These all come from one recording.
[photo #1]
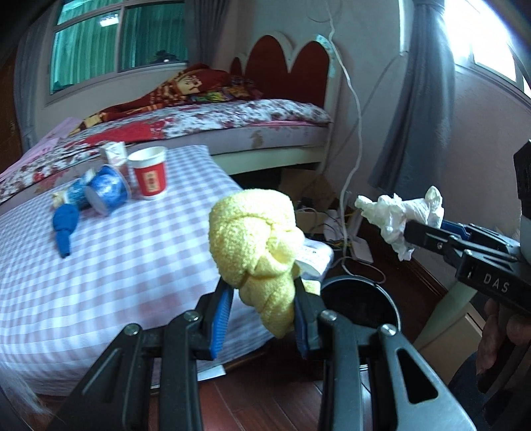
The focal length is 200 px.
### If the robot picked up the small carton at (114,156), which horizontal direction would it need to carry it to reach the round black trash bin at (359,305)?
right

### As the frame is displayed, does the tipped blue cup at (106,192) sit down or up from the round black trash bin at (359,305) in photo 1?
up

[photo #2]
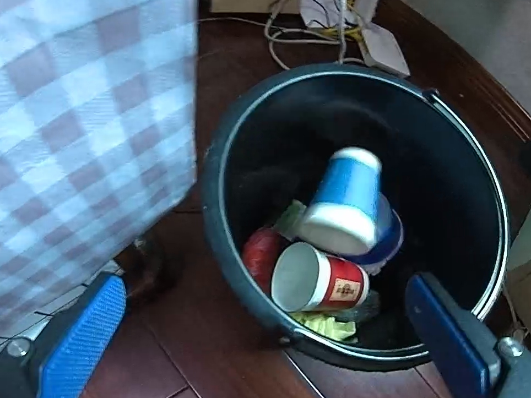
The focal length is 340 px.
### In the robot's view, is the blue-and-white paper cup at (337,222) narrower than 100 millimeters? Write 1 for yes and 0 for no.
1

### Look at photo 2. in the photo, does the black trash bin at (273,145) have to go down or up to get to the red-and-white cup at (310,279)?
down

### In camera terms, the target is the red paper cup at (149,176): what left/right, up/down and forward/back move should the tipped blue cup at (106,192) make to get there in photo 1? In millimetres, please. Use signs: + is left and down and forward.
-62, -30, 41

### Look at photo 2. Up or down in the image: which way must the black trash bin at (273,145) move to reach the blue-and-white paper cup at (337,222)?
down

